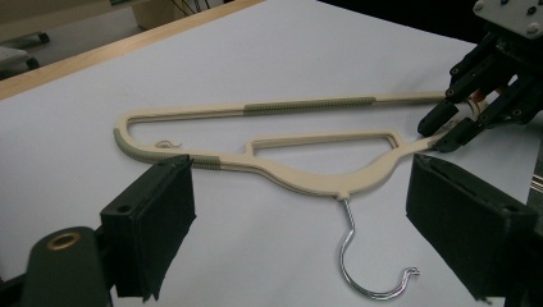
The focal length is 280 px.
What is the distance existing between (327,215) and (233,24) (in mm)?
390

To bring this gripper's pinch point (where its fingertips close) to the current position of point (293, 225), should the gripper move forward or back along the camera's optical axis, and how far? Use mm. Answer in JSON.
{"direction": "forward", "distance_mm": 103}

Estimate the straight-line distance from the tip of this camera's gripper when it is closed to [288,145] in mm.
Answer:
166

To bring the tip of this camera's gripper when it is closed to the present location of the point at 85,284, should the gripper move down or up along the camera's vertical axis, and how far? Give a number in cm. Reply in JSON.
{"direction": "down", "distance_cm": 1.6}

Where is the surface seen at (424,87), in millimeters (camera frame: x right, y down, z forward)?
(196, -85, 354)

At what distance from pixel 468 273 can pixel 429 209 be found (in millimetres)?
20

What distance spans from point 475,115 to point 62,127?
17.89 inches

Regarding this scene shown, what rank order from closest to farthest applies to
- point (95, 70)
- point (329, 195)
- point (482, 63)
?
1. point (329, 195)
2. point (482, 63)
3. point (95, 70)

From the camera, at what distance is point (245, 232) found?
213 millimetres

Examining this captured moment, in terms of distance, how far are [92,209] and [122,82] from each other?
0.632ft

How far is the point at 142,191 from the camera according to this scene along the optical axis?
0.074 m

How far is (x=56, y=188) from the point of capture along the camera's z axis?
0.237m

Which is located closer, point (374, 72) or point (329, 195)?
point (329, 195)

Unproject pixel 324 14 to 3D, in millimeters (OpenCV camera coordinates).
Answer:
(99, -261, 519)

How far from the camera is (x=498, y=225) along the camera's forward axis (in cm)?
6.2

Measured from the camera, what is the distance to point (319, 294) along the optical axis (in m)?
0.183

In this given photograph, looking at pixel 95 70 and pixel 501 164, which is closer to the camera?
pixel 501 164

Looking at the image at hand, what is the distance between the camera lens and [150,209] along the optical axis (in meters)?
0.069

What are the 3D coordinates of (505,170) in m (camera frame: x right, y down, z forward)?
(0.219, 0.016, 0.259)

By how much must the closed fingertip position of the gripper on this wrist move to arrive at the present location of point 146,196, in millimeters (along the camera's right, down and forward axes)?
(-42, 4, -42)

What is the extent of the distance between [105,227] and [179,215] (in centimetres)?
2.4

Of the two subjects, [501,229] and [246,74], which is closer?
[501,229]

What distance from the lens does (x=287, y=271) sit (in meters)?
0.193

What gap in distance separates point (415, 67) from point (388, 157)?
20.3 cm

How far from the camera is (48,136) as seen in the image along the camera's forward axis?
28.3cm

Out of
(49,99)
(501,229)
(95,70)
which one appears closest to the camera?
(501,229)

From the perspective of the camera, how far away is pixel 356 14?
521mm
